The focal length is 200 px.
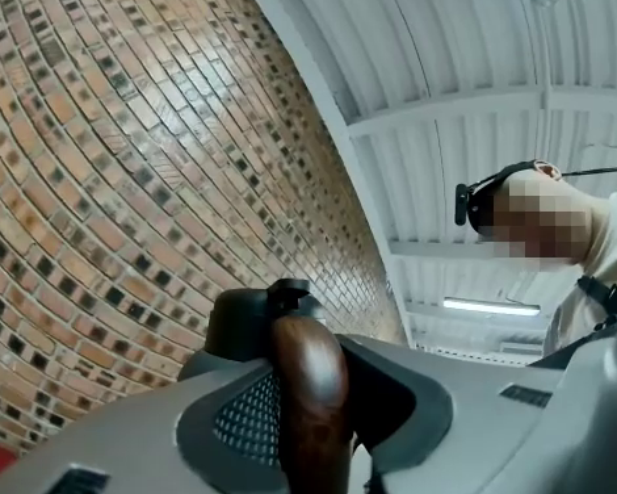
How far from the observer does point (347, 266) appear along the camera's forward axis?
1406mm

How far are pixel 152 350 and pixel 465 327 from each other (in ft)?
15.646

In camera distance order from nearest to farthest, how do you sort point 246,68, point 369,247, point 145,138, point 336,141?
point 145,138, point 246,68, point 336,141, point 369,247

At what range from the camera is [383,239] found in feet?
6.564

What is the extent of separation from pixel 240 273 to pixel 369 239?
1265 mm

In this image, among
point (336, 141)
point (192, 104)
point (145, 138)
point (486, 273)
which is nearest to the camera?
point (145, 138)

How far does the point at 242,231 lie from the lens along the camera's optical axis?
734mm

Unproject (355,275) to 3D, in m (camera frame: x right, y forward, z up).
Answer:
(0.364, 1.520, -0.223)

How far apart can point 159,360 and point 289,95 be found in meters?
1.271

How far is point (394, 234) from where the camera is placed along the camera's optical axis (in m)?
2.310

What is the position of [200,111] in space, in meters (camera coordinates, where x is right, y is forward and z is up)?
(-0.378, 0.548, 0.470)

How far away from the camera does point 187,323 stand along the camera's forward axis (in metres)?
0.579

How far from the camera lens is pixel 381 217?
86.62 inches

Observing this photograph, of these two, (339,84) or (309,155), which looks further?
(339,84)

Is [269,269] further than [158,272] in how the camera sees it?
Yes

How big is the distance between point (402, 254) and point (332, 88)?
1.897m

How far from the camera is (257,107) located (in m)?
0.731

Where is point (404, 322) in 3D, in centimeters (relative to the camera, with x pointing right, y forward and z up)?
(173.8, 326.1, -137.9)

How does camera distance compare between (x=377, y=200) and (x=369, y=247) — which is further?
(x=377, y=200)

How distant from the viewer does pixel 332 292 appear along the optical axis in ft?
4.158

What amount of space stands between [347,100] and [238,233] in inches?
55.70

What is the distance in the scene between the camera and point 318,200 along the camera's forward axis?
109.7 centimetres

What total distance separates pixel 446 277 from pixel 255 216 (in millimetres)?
2839
